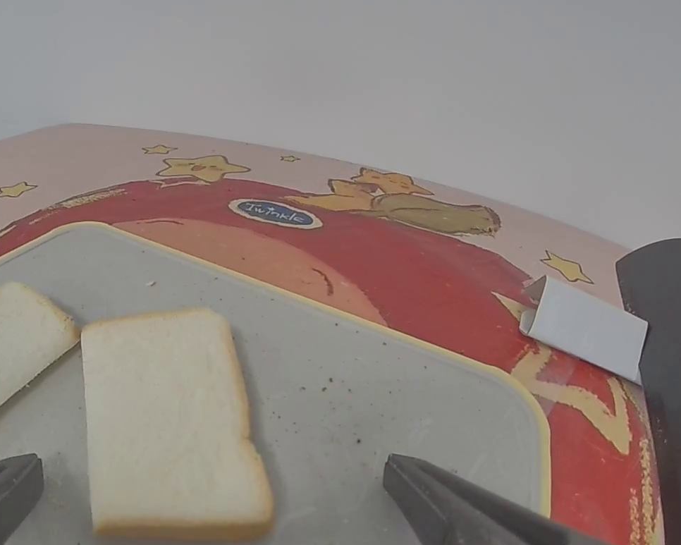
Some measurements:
Operator: Figure out whether the point at (465,175) or the point at (389,438) is nearer the camera.
Robot: Pretty sure it's the point at (389,438).
Operator: Please report the distance between the lens and the point at (379,20). Measure in mm. No need to be exact.
Robot: Its depth is about 323 mm.
Operator: I want to know how far the point at (444,8) is from the camera. Measure in mm. No need to be exact.
Robot: Roughly 306 mm.
Operator: Nearer to camera: the point at (454,84), or the point at (56,245)?
Robot: The closer one is the point at (56,245).
Operator: What's the straight distance from the point at (444,8) over to the point at (465,175)? Measure in mm. No need to be exact.
Robot: roughly 158 mm
Operator: How far does the point at (210,340) lie from the point of view of this shot? Measure in mm. No need to be exact.
Robot: Close to 119 mm.
Operator: Please estimate how far the point at (454,84) lies from the point at (379,20). Measure in mm. No need to be exact.
Robot: About 92 mm.
